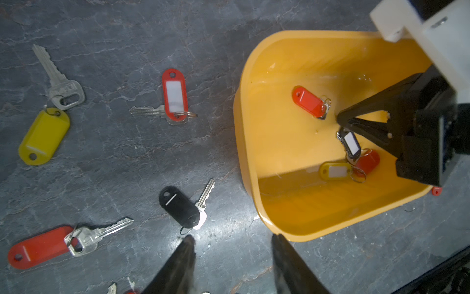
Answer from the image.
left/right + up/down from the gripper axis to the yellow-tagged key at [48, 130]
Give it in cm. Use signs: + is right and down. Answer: (-15.7, -3.8)
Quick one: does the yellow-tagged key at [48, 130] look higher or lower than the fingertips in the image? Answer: higher
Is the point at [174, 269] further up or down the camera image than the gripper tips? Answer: down
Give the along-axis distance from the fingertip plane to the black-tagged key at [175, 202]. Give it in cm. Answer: 6.6
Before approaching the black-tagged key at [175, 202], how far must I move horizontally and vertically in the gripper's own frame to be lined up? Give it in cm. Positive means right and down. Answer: (-6.0, 3.5)
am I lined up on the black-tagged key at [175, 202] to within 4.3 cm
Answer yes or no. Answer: no
